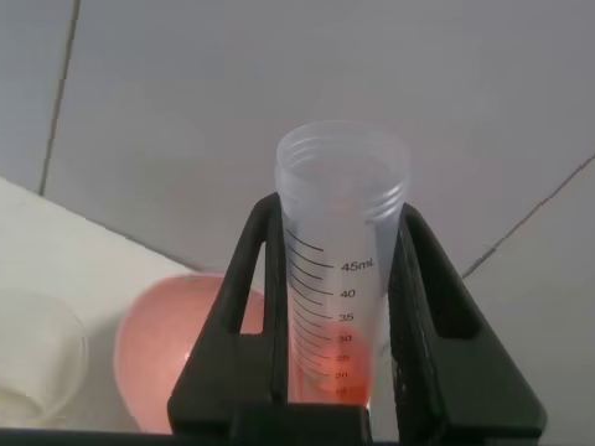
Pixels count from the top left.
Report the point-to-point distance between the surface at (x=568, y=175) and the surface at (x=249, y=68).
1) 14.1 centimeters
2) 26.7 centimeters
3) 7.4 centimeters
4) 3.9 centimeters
2)

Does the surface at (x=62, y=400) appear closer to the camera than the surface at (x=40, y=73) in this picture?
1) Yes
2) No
1)

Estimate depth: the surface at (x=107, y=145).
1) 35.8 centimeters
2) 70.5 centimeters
1)

